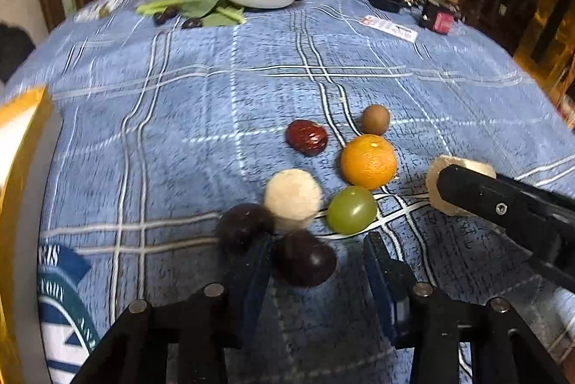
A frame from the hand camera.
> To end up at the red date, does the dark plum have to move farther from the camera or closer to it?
farther
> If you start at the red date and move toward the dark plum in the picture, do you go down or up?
down
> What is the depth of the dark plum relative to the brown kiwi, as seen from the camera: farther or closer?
closer
